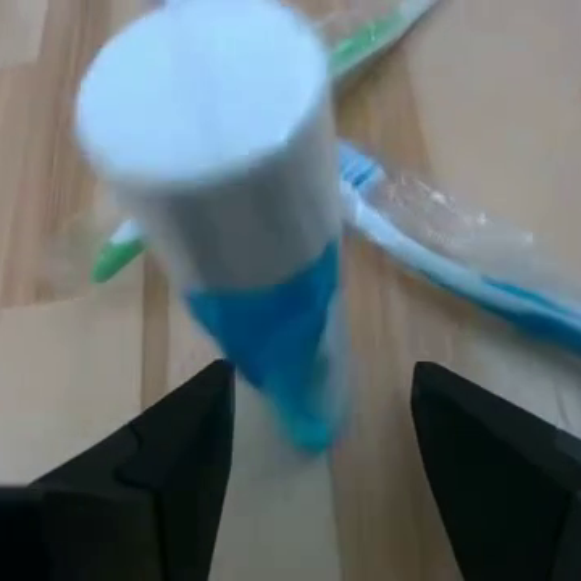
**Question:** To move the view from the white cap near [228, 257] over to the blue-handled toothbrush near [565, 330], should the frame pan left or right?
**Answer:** Right.

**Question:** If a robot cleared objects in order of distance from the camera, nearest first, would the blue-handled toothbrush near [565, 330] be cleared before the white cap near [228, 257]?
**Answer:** No.

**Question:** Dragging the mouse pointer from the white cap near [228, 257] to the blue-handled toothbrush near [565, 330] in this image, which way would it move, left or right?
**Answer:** Right.

